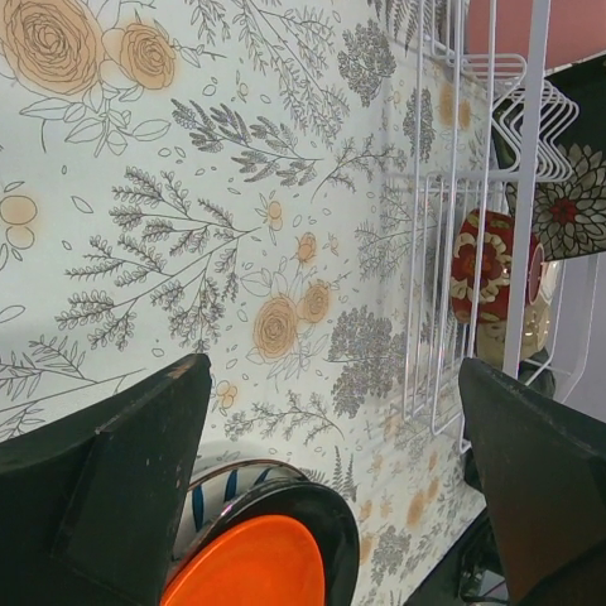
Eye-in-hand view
**Question:** Tell me whether the red bowl at (498, 239) is left or right of the end effector.
**Answer:** Pretty sure it's right.

**Question:** Is the pink cup at (582, 28) sitting left or right of the fingertips?
**Answer:** Right for the pink cup at (582, 28).

**Question:** How much more forward travel do the fingers need to be level with the pink cup at (582, 28), in centimetres?
**Answer:** 32.1cm from the fingertips.

**Question:** The red bowl at (498, 239): still ahead of the fingertips after they advance 10cm in the direction they face?
**Answer:** Yes.

